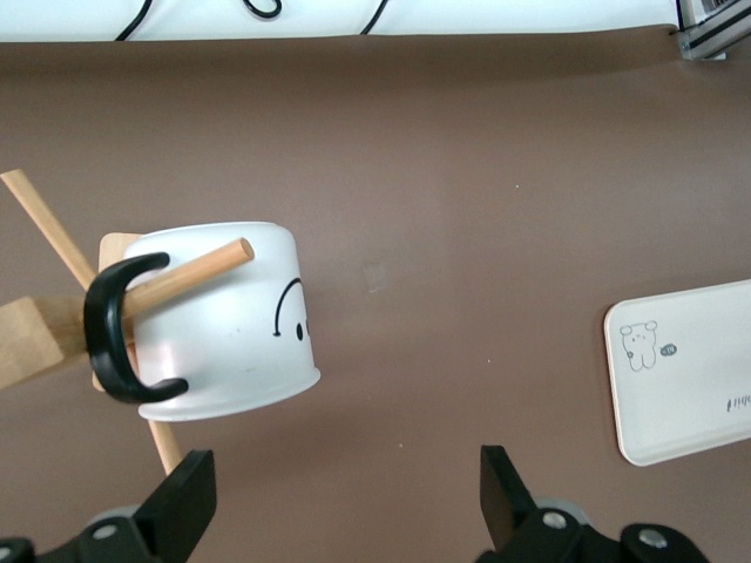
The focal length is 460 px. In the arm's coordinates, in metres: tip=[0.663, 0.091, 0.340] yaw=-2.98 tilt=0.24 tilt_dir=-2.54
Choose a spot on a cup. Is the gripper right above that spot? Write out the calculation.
Cup: pixel (223, 323)
Going straight down, the gripper lands at: (301, 348)
Gap right in the picture ≈ -0.049 m
Gap up in the picture ≈ 0.048 m
Picture right, in the arm's axes = (cos(yaw), sin(yaw)) = (cos(-2.98), sin(-2.98)) = (-0.987, -0.161)
Picture up, in the arm's axes = (-sin(yaw), cos(yaw)) = (0.161, -0.987)
Move = gap right × picture right + gap up × picture up = -0.049 × (-0.987, -0.161) + 0.048 × (0.161, -0.987) = (0.056, -0.039) m
New position = tip + move = (0.663, 0.091) + (0.056, -0.039) = (0.719, 0.052) m
Distance to move = √(0.056² + (-0.039)²) = 0.068 m
Lined up (within 0.02 m)? 0.068 ≥ 0.02, so no
